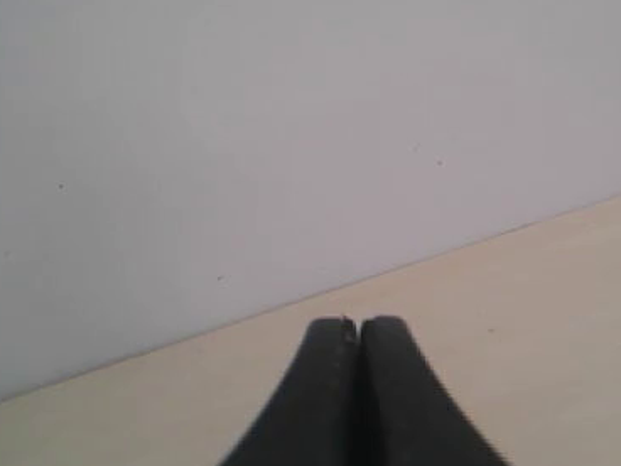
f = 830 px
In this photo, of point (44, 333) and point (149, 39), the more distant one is point (44, 333).
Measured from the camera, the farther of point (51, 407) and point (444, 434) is point (51, 407).
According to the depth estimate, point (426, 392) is 9.6 centimeters from the camera.
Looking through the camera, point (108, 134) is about 68.3 centimeters away.
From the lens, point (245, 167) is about 70.3 centimeters away.
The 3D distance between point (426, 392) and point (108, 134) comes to 62.2 centimeters.
